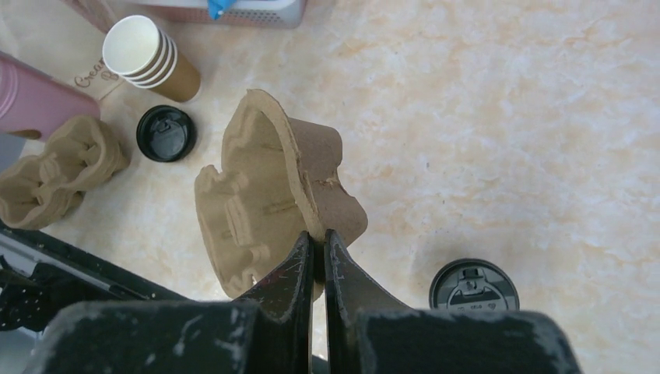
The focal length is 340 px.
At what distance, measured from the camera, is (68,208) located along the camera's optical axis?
59.4 centimetres

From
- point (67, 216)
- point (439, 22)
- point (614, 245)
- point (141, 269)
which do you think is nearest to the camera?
point (614, 245)

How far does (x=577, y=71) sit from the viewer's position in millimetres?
455

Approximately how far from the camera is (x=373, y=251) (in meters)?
0.47

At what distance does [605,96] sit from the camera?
0.44 m

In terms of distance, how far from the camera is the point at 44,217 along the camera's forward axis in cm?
53.1

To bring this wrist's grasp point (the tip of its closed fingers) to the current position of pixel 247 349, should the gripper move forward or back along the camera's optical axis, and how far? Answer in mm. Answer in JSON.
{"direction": "back", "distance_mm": 116}

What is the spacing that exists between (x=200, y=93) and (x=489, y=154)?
1.548ft

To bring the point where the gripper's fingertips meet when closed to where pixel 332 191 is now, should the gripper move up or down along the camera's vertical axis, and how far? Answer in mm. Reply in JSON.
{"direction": "up", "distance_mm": 20}

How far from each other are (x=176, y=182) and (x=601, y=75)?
0.65m

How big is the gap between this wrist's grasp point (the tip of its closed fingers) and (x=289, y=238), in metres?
0.05

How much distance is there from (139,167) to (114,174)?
53 mm

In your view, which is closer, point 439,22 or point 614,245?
point 614,245

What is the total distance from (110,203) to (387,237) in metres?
0.47

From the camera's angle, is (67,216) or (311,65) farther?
(67,216)

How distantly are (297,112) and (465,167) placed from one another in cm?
26.3

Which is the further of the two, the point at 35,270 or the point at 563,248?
the point at 35,270

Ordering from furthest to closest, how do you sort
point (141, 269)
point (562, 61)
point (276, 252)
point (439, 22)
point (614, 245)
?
point (141, 269) → point (439, 22) → point (562, 61) → point (614, 245) → point (276, 252)

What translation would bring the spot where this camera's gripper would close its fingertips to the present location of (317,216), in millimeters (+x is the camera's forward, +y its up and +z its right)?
(-17, 10, -1)

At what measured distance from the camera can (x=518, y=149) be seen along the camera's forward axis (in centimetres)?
45.4

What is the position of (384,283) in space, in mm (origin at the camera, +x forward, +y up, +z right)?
(463, -129, 75)

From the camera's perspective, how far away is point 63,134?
0.53 m

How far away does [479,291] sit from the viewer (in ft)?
1.14

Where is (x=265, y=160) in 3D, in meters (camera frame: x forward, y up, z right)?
(0.187, 0.016, -0.036)

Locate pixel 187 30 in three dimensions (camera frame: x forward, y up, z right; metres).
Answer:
(0.602, 0.286, -0.257)

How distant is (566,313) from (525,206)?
13.8cm

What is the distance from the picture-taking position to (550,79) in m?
0.46
